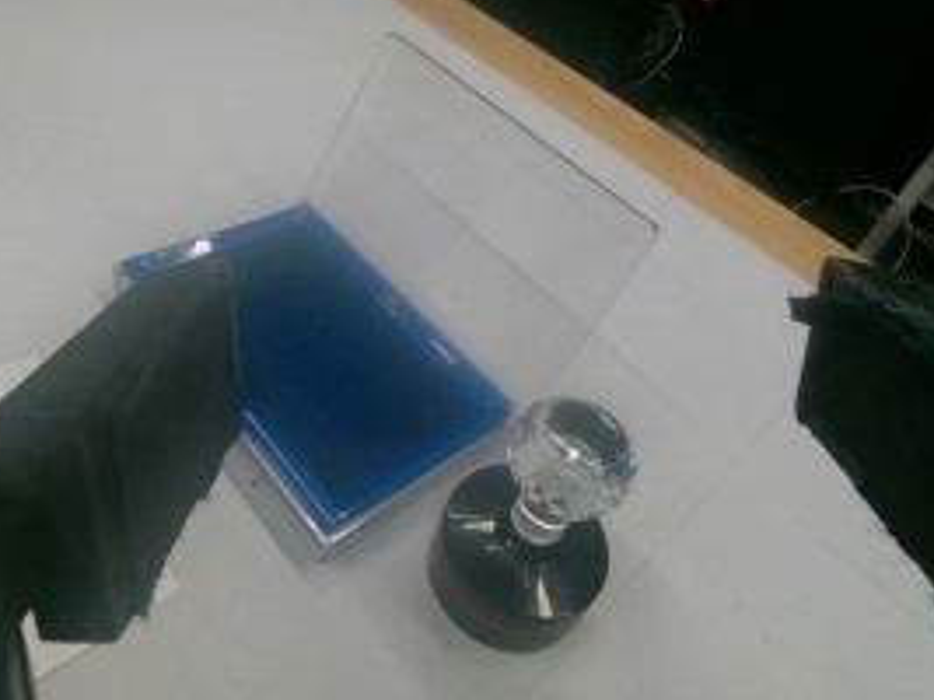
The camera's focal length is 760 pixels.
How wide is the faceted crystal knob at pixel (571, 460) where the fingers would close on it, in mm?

32 mm

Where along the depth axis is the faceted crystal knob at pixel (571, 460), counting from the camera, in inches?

7.6 in

